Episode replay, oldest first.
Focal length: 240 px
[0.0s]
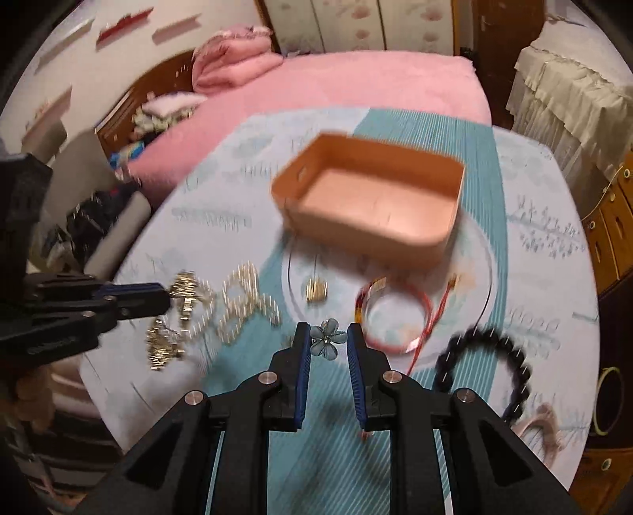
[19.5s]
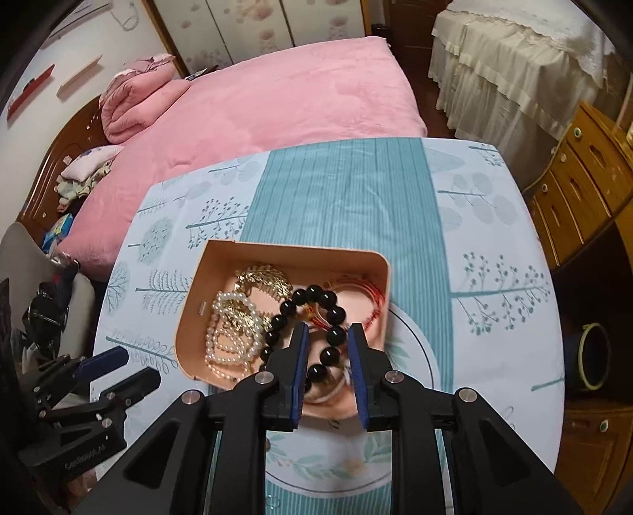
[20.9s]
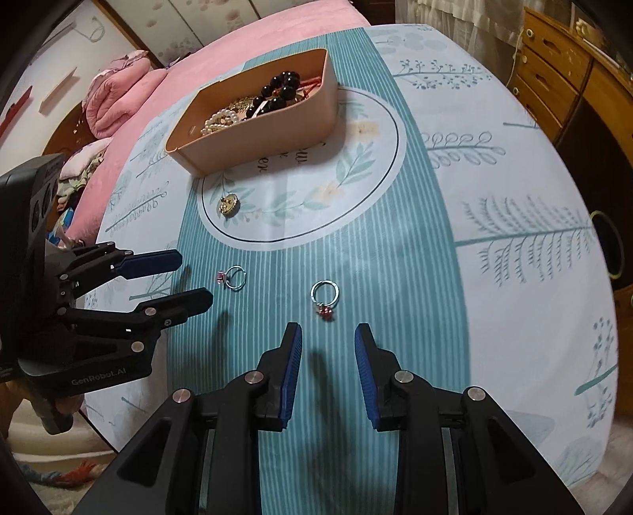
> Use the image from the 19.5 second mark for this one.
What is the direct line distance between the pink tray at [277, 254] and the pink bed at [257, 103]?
0.938 m
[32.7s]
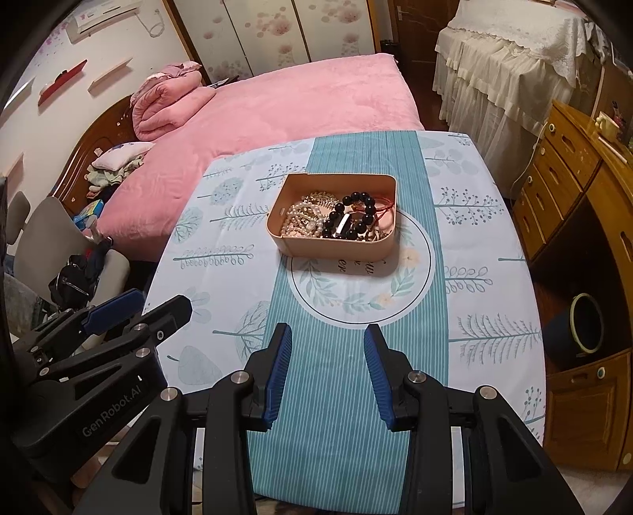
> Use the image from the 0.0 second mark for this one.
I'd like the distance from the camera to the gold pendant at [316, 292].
0.197 m
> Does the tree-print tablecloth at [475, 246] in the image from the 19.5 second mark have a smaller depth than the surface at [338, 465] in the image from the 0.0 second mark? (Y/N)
N
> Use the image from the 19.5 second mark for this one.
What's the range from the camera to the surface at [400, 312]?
0.238 m
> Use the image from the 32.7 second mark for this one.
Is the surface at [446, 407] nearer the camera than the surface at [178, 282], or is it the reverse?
the surface at [446, 407]
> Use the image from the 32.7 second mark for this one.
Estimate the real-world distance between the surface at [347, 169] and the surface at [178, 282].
0.438 m
